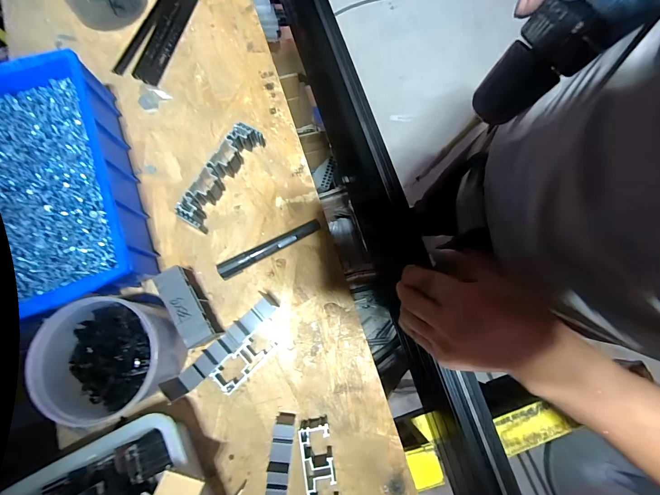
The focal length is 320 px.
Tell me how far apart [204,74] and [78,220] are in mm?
275

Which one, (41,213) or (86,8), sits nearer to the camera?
(41,213)

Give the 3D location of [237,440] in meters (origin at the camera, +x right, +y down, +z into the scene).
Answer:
(-0.108, 0.224, 0.369)

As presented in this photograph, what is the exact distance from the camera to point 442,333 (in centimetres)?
26.6

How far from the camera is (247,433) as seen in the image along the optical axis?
0.371 metres

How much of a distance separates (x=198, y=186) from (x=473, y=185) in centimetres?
37.8

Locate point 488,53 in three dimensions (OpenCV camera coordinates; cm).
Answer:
(81.5, -99.7, 163.1)

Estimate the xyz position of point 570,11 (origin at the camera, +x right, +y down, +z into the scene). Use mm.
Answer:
(134, -132, 177)

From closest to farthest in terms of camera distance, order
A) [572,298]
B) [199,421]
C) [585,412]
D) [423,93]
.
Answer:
[585,412]
[572,298]
[199,421]
[423,93]

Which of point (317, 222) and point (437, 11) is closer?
point (317, 222)

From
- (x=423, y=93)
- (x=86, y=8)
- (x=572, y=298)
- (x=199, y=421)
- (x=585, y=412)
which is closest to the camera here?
(x=585, y=412)

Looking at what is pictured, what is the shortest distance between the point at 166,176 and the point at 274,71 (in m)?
0.225

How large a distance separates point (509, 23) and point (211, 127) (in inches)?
75.39

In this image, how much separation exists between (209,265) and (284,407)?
0.651ft

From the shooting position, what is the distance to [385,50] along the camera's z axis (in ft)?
5.502

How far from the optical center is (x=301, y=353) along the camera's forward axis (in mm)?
391

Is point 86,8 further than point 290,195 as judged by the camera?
Yes

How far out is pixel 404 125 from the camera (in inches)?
61.39

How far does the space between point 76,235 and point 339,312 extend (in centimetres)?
31.0

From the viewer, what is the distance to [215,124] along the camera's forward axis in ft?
1.502

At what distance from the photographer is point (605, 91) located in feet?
0.748

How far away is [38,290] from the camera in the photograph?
0.332m

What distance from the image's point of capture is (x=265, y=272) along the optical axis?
1.347 feet
